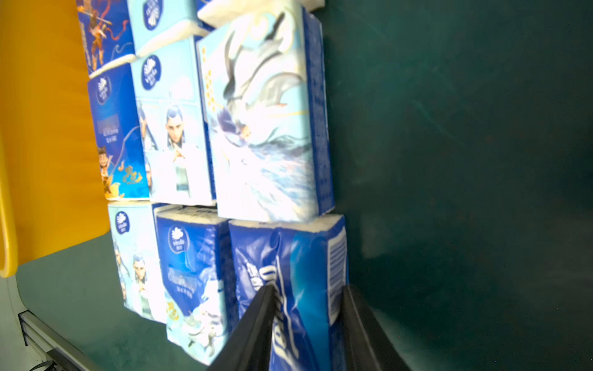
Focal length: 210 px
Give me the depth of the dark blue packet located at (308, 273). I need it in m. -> 0.077 m, roughly.
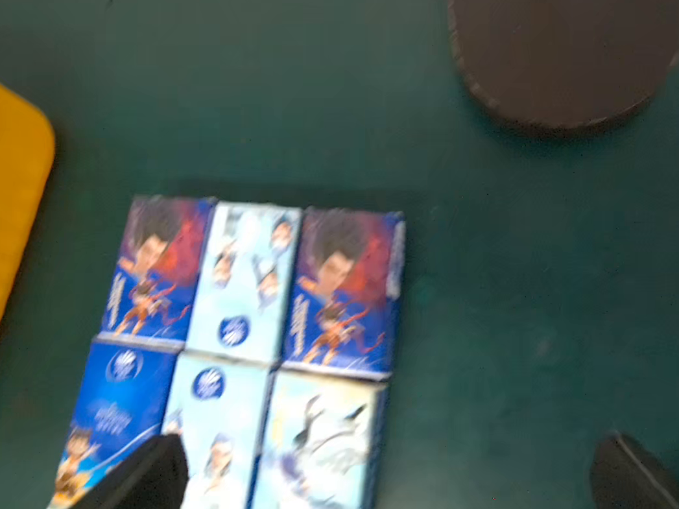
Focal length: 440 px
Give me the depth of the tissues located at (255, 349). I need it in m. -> 0.234 m, roughly.
